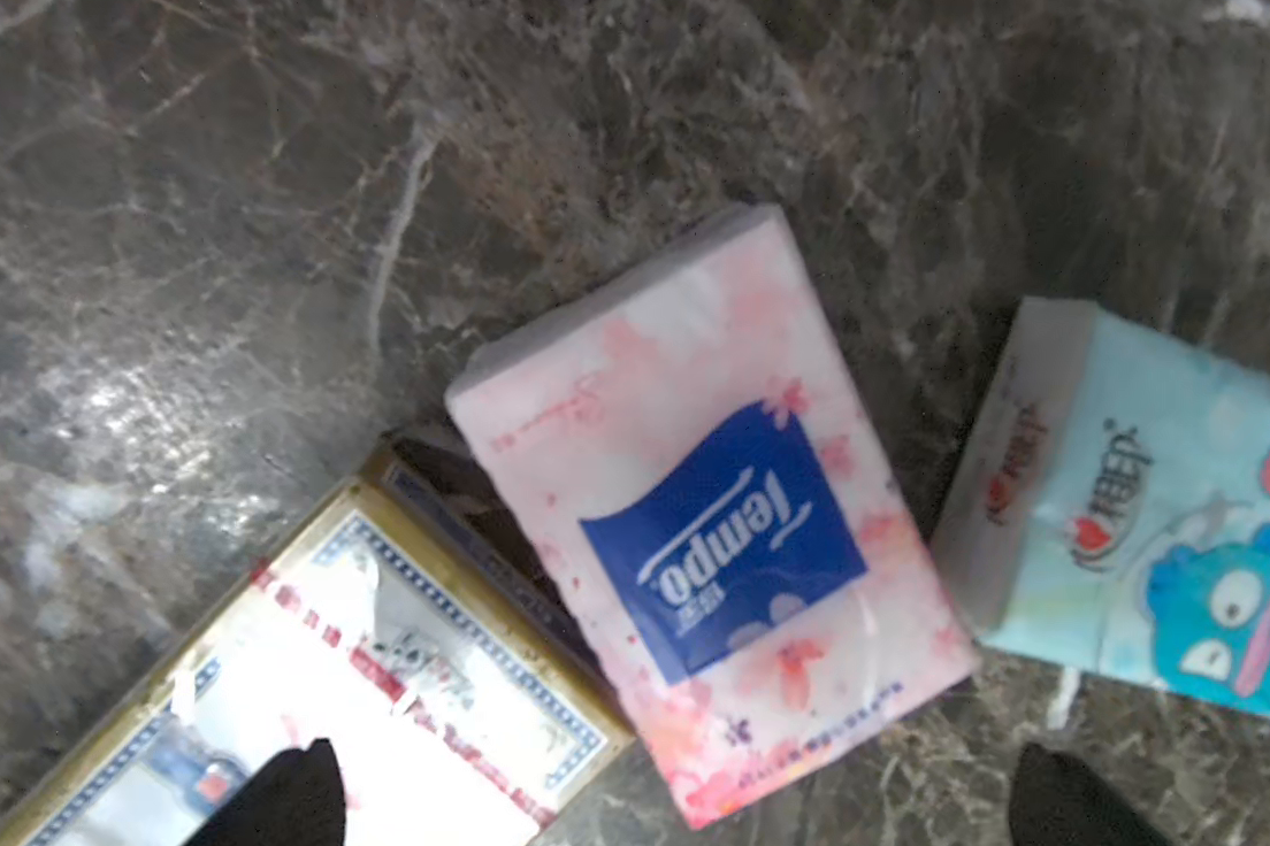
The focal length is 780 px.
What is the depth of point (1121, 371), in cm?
11.5
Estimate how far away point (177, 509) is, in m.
0.123
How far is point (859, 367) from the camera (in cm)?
13.7
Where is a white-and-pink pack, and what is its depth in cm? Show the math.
Pixel: (664, 421)
Opposite edges: (568, 604), (873, 433)
Span in the image = √((873 - 568)² + (604 - 433)²) = 350 px
Physical span ≈ 4.8 cm
Distance from the camera = focal length · physical span / span in the image = 780 · 4.8 / 350 = 10.7 cm
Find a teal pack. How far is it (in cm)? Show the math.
Pixel: (1178, 531)
Opposite edges: (1127, 679), (1237, 367)
Span in the image = √((1237 - 1127)² + (679 - 367)²) = 331 px
Physical span ≈ 4.9 cm
Distance from the camera = focal length · physical span / span in the image = 780 · 4.9 / 331 = 11.5 cm
